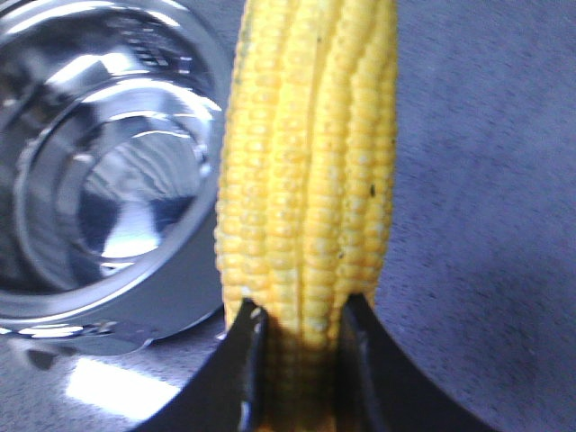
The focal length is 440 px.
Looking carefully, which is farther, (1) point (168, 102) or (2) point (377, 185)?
(1) point (168, 102)

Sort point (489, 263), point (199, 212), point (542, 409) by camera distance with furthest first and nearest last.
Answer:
point (489, 263) → point (542, 409) → point (199, 212)

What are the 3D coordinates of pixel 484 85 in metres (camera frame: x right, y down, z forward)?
(0.169, -0.107, 0.390)

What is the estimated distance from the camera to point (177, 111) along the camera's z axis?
38.7 cm

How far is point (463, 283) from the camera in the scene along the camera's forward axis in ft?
1.101

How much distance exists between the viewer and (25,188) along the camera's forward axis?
0.370m

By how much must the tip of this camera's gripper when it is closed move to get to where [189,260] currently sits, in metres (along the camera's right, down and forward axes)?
(-0.058, -0.001, 0.131)

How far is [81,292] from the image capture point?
24.2cm

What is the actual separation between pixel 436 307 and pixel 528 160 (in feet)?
0.468

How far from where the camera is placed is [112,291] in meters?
0.236

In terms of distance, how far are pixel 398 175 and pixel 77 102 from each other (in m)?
0.281

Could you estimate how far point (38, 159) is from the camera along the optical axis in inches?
14.88

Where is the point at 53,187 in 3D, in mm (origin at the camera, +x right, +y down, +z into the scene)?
(-205, -16, 383)

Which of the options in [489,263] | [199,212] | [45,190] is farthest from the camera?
[45,190]

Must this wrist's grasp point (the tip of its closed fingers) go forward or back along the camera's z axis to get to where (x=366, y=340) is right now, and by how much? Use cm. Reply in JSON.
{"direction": "back", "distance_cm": 3.0}

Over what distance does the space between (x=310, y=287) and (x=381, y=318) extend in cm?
24.7

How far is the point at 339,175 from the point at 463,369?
10.44 inches

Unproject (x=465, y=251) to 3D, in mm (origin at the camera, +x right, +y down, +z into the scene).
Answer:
(135, 35, 343)

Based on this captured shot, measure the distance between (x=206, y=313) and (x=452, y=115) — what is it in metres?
0.263

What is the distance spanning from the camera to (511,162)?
36.2 centimetres

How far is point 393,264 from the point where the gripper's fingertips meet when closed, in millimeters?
245

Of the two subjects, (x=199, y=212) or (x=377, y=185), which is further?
(x=199, y=212)

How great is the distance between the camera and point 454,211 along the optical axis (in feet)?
1.165

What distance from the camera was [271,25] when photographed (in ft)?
0.367

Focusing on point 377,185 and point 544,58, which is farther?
point 544,58

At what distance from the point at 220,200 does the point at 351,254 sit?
3.7 centimetres

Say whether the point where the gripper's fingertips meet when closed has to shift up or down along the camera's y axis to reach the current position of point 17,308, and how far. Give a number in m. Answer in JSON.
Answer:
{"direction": "down", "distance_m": 0.024}
